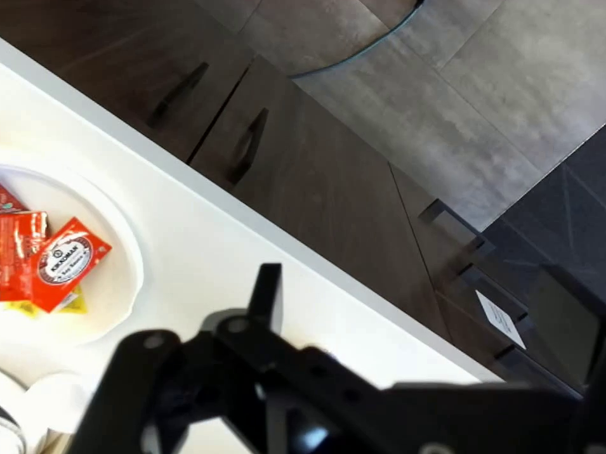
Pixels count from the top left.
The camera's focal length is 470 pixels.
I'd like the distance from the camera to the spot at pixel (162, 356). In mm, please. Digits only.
103
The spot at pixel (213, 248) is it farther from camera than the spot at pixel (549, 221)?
No.
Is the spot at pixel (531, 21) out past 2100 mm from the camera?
No.
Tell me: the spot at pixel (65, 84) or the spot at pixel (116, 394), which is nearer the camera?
spot at pixel (116, 394)
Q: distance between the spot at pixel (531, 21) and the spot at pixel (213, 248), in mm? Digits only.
1133
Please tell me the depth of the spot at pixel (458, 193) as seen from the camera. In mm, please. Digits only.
1435
